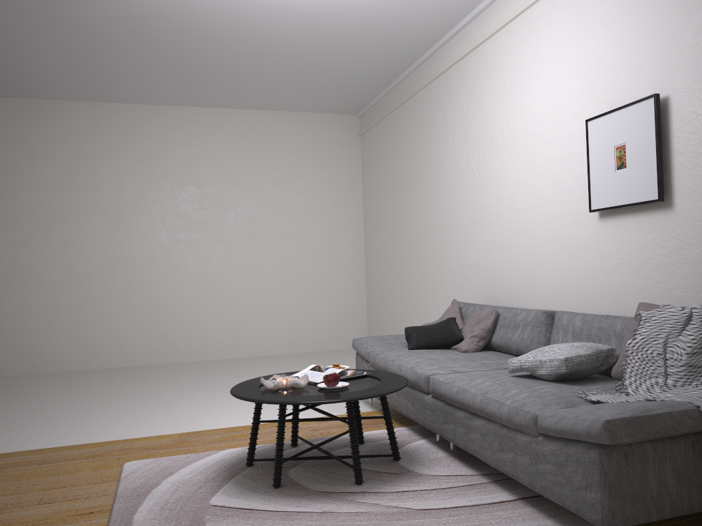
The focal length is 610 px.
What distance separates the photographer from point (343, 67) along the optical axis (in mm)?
6422

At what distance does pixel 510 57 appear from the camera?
4.68m

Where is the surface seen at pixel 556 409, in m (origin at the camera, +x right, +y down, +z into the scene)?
(0.74, 0.60, 2.50)

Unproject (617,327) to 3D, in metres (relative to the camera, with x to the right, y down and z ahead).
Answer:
(1.27, 0.33, 3.18)

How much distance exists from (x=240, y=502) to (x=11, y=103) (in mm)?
6342

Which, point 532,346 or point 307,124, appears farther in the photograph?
point 307,124

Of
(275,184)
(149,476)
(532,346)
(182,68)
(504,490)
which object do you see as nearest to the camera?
(504,490)

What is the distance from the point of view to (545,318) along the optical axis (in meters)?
3.76

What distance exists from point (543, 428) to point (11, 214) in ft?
22.4

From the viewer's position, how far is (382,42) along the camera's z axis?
18.9 feet

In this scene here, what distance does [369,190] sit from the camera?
807 centimetres

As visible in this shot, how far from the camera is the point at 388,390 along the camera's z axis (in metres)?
2.97

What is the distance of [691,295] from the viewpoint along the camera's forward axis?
10.2 feet

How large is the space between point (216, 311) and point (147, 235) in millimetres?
1257

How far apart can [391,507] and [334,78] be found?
206 inches

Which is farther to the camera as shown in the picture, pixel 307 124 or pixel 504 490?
pixel 307 124

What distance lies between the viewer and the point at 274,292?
795 centimetres

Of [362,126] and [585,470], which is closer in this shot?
[585,470]

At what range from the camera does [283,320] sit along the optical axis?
798 centimetres

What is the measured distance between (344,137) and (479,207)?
3582 millimetres

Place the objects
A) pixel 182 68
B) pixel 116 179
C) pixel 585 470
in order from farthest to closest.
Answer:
pixel 116 179, pixel 182 68, pixel 585 470

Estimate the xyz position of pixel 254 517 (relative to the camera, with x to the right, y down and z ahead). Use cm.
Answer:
(-51, 107, 256)

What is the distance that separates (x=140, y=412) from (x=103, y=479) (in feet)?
5.52
